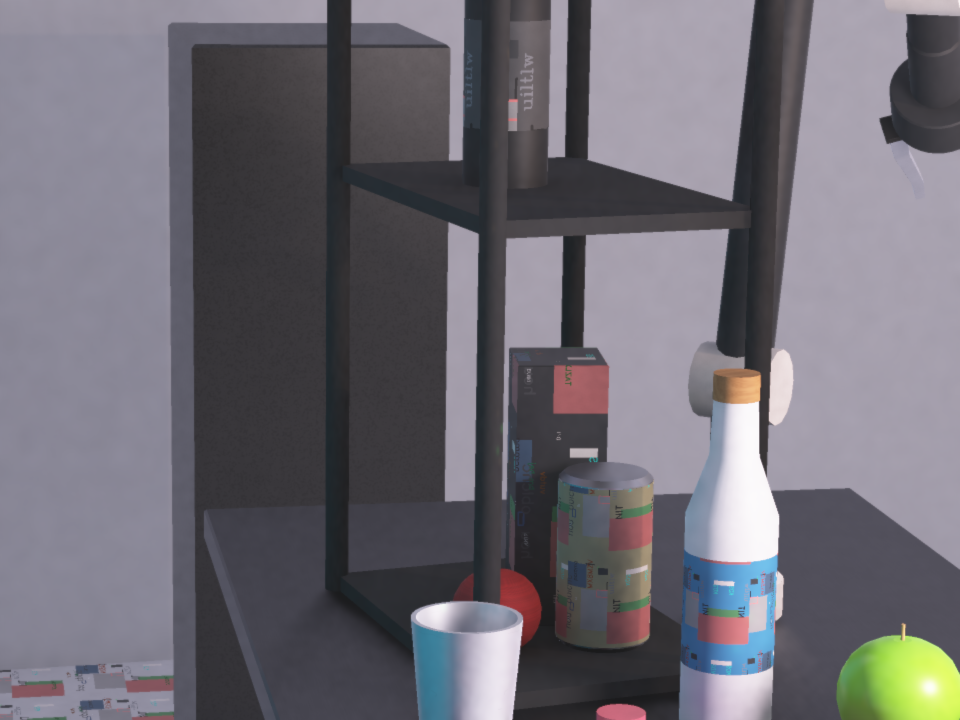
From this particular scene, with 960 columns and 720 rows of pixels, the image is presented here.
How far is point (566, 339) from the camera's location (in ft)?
6.578

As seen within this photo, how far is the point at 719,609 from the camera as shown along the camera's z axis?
1.648m

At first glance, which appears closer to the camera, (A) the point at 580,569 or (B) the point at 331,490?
(A) the point at 580,569

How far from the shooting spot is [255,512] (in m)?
2.199

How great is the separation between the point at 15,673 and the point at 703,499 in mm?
2637

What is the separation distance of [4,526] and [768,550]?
2600 millimetres

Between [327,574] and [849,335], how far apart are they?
2.518 meters

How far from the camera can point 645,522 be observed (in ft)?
5.849

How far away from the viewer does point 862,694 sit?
1597 mm

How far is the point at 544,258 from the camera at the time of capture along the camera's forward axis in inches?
165.70

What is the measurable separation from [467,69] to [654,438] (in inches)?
100.93

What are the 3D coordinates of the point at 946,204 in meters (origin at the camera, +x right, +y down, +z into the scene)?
(0.786, -0.262, 4.367)

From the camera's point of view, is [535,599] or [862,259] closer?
[535,599]

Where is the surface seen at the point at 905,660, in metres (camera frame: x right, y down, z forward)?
(0.262, 0.185, 1.595)

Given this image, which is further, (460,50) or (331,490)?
(460,50)

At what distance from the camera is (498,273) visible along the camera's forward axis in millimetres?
1634

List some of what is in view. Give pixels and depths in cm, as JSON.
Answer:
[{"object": "bottle", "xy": [730, 566], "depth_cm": 164.1}]

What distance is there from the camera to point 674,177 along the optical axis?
423.8 centimetres
